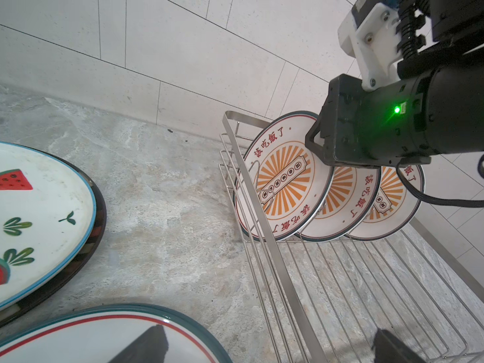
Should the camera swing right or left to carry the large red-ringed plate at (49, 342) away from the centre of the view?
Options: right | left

right

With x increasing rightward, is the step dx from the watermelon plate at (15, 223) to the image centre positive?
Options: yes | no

yes

